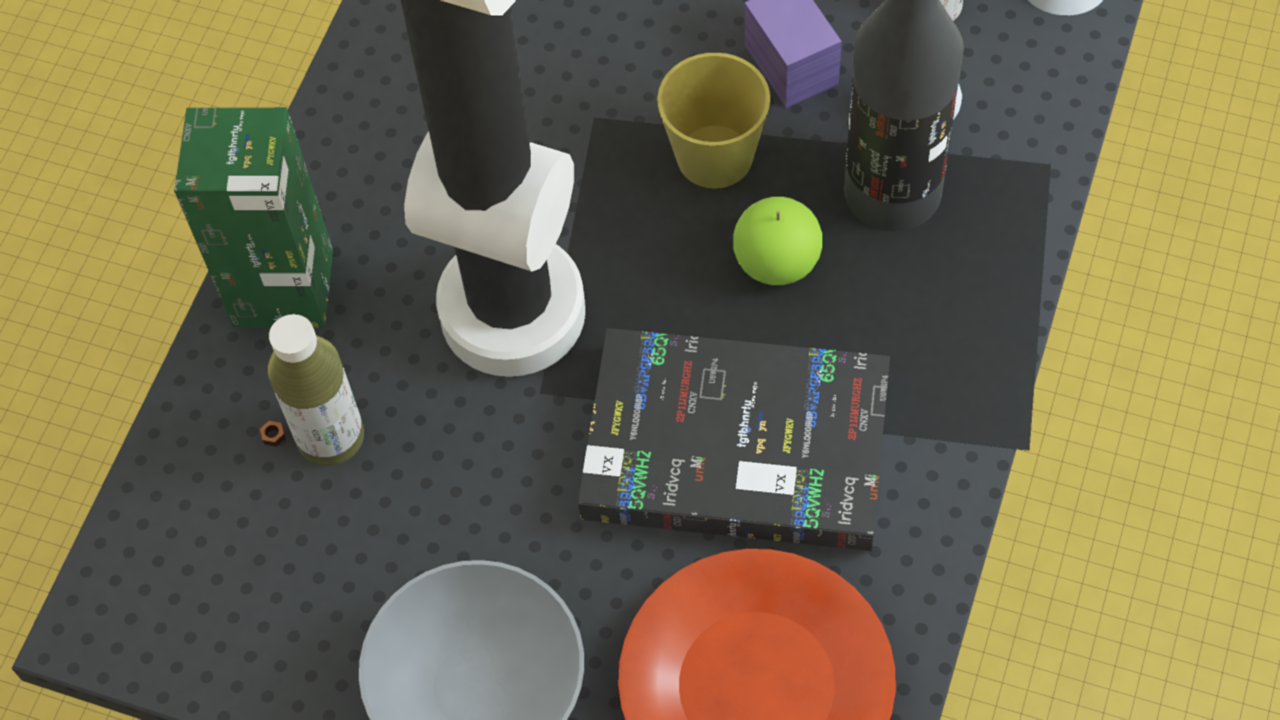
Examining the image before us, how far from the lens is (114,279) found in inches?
109.01

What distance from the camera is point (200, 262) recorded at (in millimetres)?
2775

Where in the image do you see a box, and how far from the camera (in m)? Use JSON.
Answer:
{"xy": [254, 214], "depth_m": 1.494}

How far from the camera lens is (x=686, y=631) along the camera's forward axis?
1500 mm

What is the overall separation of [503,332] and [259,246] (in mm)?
189

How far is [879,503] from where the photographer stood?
1.547m

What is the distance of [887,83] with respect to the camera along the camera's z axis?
149.2 cm

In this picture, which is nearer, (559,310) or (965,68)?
(559,310)

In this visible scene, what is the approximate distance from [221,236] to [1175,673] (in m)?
1.380

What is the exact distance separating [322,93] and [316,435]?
0.339 m

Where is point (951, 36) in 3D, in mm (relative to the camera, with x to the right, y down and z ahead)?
(215, -224, 1485)

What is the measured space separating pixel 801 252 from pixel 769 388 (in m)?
0.107

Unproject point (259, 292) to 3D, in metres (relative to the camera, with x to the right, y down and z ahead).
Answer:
(-0.282, -0.050, 1.590)

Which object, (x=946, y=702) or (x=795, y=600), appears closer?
(x=795, y=600)

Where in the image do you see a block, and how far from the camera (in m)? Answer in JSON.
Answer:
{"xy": [792, 47], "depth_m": 1.671}

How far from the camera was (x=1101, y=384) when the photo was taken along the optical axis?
8.651ft

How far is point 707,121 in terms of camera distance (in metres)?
1.699

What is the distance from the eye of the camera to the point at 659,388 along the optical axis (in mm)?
1567
